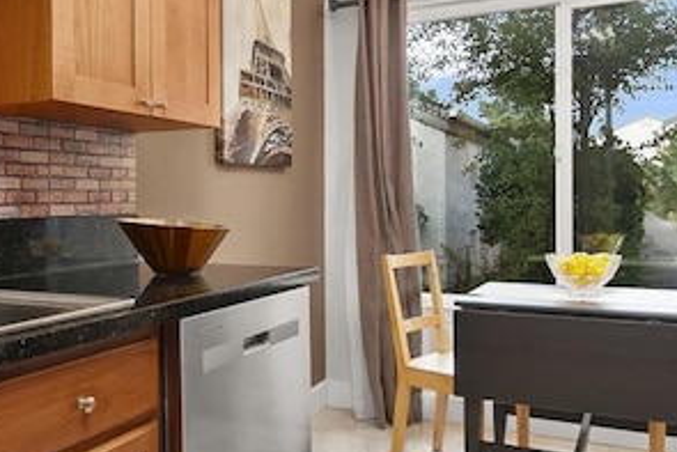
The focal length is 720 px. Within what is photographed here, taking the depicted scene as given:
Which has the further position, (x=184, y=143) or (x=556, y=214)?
(x=556, y=214)

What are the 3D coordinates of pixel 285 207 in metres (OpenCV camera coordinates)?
(-0.27, -0.09, 3.48)

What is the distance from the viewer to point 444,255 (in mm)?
3900

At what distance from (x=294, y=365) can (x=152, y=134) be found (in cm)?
109

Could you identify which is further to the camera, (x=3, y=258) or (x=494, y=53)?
(x=494, y=53)

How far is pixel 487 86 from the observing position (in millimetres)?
3759

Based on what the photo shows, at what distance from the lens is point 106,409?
131 cm

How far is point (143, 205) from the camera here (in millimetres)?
2470

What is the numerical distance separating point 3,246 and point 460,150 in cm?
255

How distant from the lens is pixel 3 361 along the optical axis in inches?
40.4

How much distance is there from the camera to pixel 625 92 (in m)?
3.50

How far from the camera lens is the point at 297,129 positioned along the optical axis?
3607 mm

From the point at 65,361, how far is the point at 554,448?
2720 millimetres

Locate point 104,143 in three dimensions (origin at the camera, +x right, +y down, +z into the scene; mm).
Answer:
(-761, -269, 2247)

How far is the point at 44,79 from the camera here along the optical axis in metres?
1.58

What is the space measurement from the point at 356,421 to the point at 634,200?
173 cm

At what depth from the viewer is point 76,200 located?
213cm

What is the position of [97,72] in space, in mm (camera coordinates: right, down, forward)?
(-603, -384, 1722)

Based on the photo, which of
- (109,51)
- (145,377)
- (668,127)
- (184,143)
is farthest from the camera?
(668,127)

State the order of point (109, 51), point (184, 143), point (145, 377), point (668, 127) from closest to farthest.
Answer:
point (145, 377), point (109, 51), point (184, 143), point (668, 127)

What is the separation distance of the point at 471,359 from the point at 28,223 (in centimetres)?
154

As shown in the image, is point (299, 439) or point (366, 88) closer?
point (299, 439)

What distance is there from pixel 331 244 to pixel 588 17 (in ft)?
5.62
